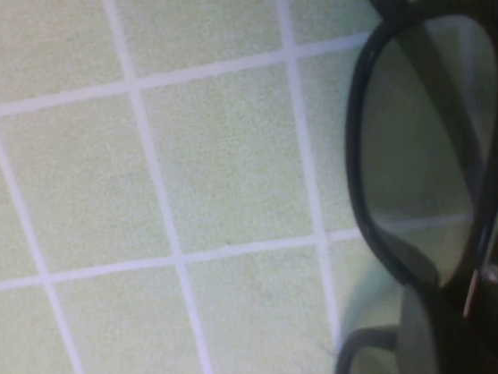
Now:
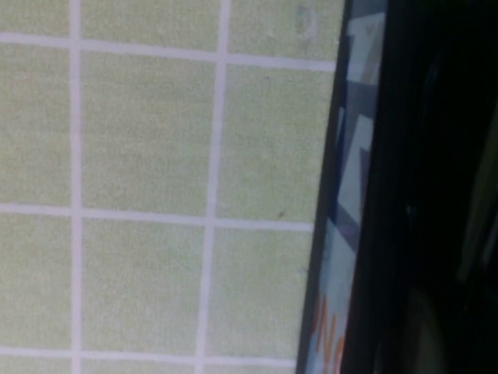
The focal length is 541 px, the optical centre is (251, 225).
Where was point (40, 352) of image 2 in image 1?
out of view
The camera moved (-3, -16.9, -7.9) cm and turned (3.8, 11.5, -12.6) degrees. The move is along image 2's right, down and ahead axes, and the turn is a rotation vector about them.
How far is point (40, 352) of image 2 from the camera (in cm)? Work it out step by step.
In image 1: out of view, so can't triangulate
Depth ≈ 17.4 cm
